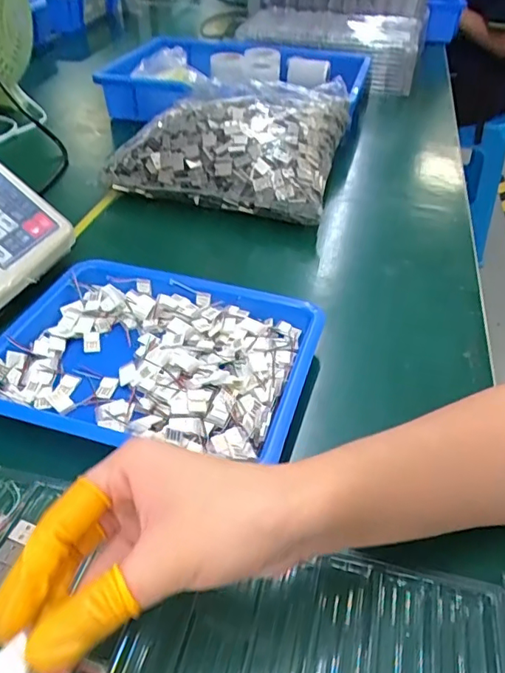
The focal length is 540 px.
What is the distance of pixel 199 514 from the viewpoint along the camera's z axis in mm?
210

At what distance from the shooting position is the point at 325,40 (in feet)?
2.66

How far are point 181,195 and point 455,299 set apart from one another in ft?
0.95

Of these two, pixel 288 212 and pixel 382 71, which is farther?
pixel 382 71

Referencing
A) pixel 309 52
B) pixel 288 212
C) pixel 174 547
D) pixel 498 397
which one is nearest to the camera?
pixel 174 547

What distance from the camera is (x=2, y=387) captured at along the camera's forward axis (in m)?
0.36

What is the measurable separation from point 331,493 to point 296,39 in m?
0.83

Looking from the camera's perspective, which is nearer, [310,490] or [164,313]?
[310,490]

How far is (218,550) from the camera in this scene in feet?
0.68

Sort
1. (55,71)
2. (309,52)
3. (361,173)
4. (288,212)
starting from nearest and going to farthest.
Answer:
(288,212) → (361,173) → (309,52) → (55,71)

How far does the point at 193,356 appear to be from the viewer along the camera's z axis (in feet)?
1.28

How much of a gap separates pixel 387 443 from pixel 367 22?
0.78 m

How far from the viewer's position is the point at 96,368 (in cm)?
38.6

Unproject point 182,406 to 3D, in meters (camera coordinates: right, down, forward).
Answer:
(-0.045, 0.045, 0.351)

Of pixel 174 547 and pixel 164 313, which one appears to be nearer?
pixel 174 547

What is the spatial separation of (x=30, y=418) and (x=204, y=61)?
2.274 ft

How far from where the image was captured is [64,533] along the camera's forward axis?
0.704ft

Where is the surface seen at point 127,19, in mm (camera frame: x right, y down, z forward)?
(-295, -746, 1271)

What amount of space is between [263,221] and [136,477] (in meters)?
0.39

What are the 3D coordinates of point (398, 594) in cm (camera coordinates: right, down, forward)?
(7.4, 13.1, 27.4)

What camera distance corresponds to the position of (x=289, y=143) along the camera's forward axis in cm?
54.3

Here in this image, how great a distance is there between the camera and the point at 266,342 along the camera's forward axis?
1.316 feet

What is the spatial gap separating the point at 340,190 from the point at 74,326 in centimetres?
35.5
